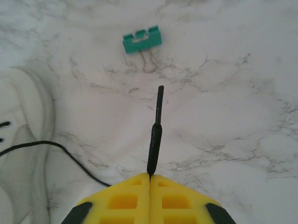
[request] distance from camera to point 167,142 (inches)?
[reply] Seen from the camera, point 167,142 lies at a depth of 9.2 in.
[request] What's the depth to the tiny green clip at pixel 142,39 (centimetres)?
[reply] The tiny green clip at pixel 142,39 lies at roughly 23.7 cm from the camera.
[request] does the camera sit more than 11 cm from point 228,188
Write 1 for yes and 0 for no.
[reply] 1
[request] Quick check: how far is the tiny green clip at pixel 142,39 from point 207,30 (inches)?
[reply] Measured in 3D, the distance from the tiny green clip at pixel 142,39 to point 207,30 is 3.6 in.
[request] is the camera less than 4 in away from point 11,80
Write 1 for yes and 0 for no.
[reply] 0
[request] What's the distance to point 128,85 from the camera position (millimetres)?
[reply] From where the picture was taken, point 128,85 is about 251 mm away.
